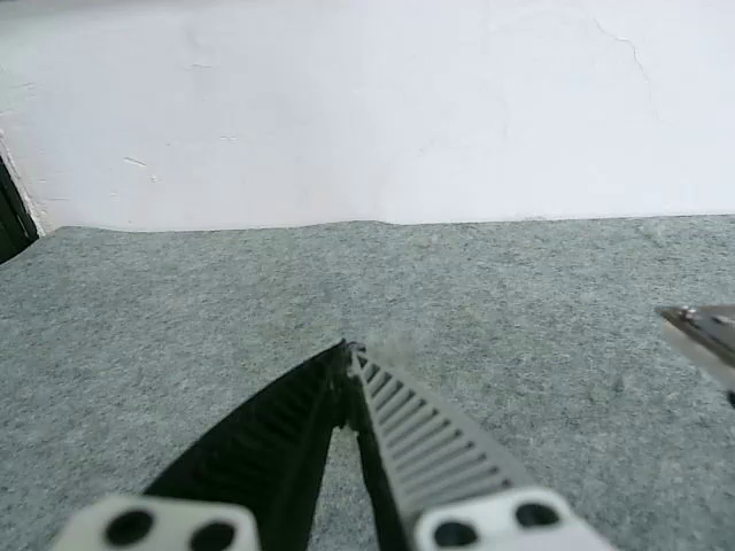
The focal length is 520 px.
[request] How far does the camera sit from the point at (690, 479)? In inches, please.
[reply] 8.8 inches
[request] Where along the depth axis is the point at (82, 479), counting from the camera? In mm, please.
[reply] 262 millimetres
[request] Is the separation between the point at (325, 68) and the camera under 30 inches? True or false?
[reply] true
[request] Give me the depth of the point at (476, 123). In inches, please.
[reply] 16.2 inches
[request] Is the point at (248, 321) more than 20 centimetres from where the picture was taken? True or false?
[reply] true
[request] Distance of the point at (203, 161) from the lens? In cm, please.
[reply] 47.2 centimetres
